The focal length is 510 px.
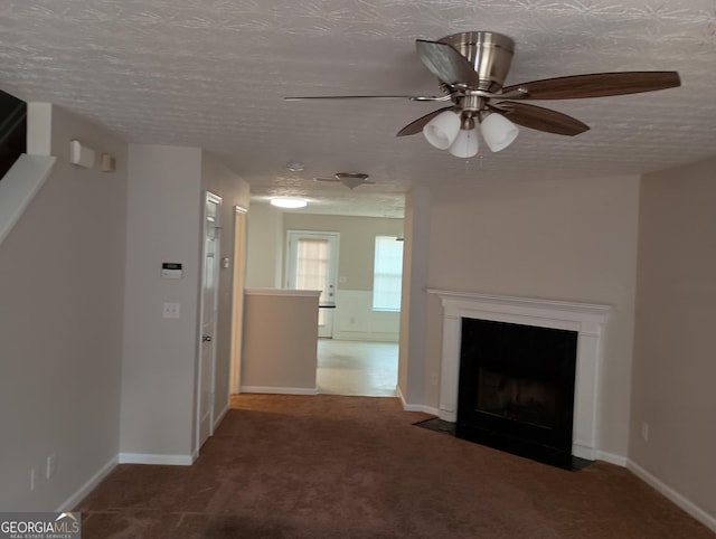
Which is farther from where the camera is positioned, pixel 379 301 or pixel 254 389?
pixel 379 301

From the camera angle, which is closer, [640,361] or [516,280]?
[640,361]

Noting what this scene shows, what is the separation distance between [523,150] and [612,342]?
6.31ft

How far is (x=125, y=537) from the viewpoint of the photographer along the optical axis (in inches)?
109

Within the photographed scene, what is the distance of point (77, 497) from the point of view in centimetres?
312

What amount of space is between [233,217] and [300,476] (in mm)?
2497

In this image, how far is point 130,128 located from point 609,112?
273cm

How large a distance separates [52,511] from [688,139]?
164 inches

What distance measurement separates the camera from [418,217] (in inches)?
211

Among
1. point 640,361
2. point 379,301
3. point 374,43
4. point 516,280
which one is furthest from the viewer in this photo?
point 379,301

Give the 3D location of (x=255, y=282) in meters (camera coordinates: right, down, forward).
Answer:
(-1.77, 0.22, 8.77)

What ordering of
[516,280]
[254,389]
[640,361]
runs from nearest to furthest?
1. [640,361]
2. [516,280]
3. [254,389]

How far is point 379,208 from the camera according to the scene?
7941 millimetres

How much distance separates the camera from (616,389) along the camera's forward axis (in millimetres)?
4203

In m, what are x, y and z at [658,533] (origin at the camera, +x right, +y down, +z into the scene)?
(1.82, 1.61, 3.08)

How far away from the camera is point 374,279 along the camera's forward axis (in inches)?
386

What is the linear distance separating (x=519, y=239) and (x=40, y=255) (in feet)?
12.6

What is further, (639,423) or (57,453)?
(639,423)

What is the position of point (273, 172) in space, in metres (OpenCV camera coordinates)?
(-0.79, -0.90, 4.74)

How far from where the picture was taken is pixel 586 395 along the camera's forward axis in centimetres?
429

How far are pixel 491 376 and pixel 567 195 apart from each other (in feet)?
6.03

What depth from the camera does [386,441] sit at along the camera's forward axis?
4477 millimetres

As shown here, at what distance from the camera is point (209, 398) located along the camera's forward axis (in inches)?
170
